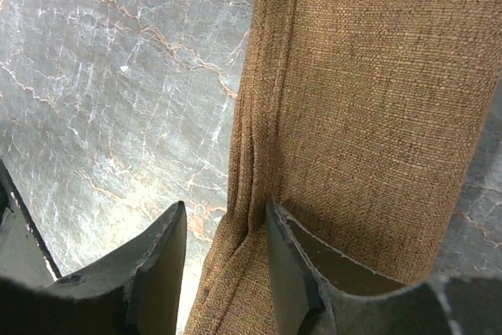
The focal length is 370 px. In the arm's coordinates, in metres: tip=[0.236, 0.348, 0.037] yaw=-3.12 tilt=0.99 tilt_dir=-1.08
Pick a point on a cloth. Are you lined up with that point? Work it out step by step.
Cloth: at (382, 35)
Going straight down, the gripper lands at: (239, 207)
Offset right in the picture: about 0.056 m
Offset up in the picture: about 0.062 m
Picture right, in the arm's axes = (cos(yaw), sin(yaw)) = (cos(-3.12), sin(-3.12)) = (-1.000, -0.022)
Picture up, in the arm's axes = (-sin(yaw), cos(yaw)) = (0.022, -1.000)
Move = offset right * picture right + offset up * picture up = 0.056 * (-1.000, -0.022) + 0.062 * (0.022, -1.000) = (-0.055, -0.063) m
New position = tip + move = (0.236, 0.348) + (-0.055, -0.063) = (0.181, 0.285) m
Length of the move = sqrt((-0.055)^2 + (-0.063)^2) = 0.084 m
Lined up (within 0.02 m)? 0.084 >= 0.02, so no
